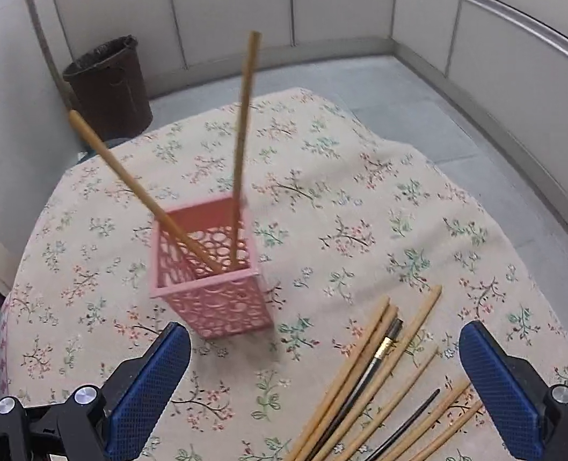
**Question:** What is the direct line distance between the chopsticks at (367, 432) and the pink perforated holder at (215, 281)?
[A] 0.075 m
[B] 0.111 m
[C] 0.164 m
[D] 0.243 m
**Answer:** [C] 0.164 m

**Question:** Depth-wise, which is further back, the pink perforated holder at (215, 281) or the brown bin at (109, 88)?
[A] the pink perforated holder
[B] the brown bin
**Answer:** [B] the brown bin

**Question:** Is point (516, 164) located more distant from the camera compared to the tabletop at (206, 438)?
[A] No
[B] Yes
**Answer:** [B] Yes

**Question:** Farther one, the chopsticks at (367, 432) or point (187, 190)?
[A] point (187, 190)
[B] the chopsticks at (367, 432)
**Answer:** [A] point (187, 190)

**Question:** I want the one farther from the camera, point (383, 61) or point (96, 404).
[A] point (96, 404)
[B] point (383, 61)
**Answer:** [B] point (383, 61)

